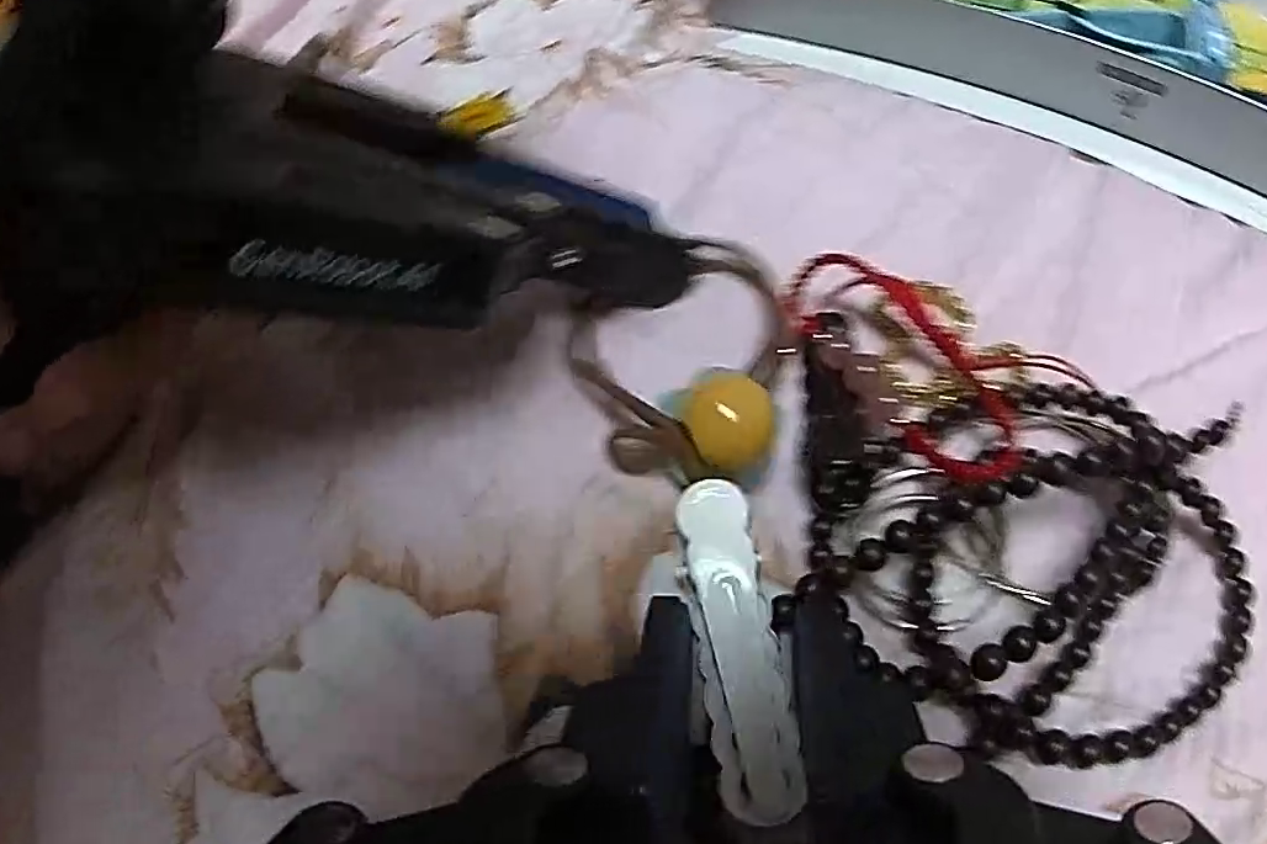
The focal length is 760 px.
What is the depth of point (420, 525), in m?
0.14
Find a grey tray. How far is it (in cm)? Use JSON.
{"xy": [1241, 139], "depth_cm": 19.9}
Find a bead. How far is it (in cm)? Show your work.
Position in the image: (727, 412)
Endpoints: (728, 372), (728, 473)
Size in the image = 473 − 372 = 101 px
Real size ≈ 1.8 cm
Depth = focal length × real size ÷ size in the image = 760 × 1.8 ÷ 101 = 13.5 cm
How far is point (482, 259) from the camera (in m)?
0.12
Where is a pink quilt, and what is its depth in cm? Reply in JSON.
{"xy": [323, 584], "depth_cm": 12.7}
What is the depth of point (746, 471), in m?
0.14
